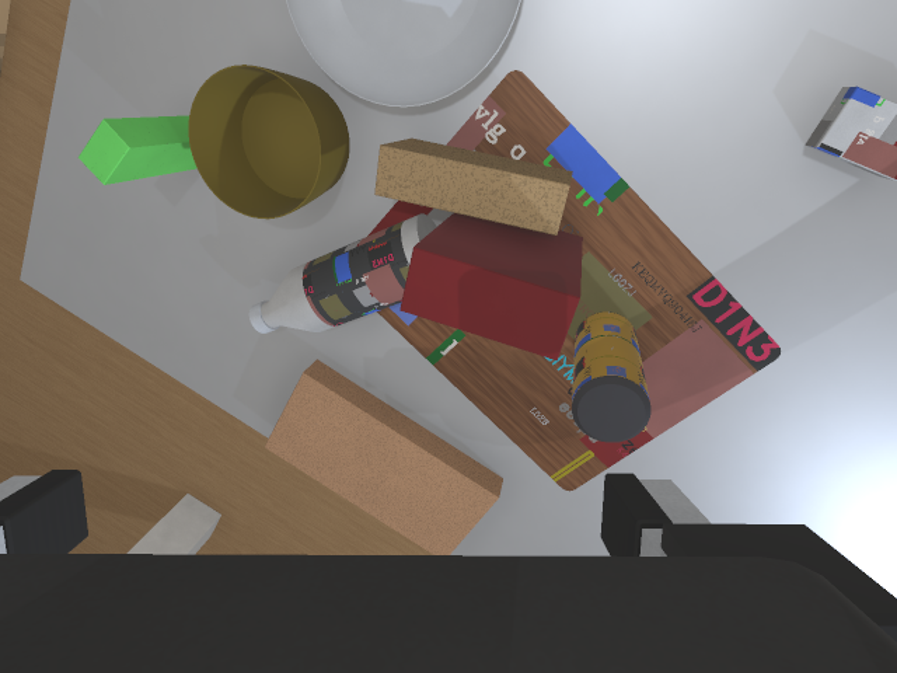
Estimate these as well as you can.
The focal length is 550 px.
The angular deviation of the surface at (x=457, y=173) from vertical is 90°.
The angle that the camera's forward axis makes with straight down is 27°.
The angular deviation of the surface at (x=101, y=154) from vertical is 90°.
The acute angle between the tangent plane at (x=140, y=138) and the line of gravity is 0°.
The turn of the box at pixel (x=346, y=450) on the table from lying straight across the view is 30°.
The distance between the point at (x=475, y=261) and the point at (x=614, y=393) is 13.2 centimetres.
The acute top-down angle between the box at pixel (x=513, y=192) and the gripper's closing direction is 9°.
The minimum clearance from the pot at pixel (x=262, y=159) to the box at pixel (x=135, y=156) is 1.6 centimetres.
